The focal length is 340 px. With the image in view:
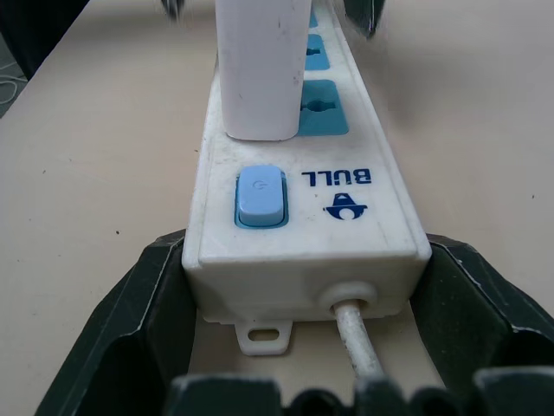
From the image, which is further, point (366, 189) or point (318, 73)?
point (318, 73)

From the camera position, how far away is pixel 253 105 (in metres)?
0.09

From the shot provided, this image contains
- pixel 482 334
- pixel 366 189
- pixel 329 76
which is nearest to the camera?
pixel 482 334

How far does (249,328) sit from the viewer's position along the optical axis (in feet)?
0.30

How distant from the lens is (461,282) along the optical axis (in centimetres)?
6.7

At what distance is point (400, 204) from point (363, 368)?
3.8 centimetres

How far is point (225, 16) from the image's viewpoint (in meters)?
0.08

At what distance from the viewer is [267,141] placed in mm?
99

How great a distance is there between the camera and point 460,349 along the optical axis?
66 millimetres

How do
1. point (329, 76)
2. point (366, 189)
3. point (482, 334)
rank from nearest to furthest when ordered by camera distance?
1. point (482, 334)
2. point (366, 189)
3. point (329, 76)

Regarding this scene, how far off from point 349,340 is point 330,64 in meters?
0.10

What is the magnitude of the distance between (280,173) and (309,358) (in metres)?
0.05

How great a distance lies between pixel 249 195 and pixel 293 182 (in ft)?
0.04

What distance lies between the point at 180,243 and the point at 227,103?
4.0 cm

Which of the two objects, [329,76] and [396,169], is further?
[329,76]

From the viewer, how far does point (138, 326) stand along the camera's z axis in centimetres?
5.8

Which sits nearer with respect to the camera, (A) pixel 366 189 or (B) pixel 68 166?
(A) pixel 366 189

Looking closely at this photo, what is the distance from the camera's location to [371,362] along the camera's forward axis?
7.5cm

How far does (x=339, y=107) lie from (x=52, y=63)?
0.634ft

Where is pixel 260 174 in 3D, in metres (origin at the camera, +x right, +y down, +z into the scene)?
(-0.003, -0.008, 0.085)

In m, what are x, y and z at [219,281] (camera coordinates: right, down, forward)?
(-0.012, 0.016, 0.076)

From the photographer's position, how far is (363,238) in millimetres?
75

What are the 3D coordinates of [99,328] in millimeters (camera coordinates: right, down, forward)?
(-30, 21, 59)
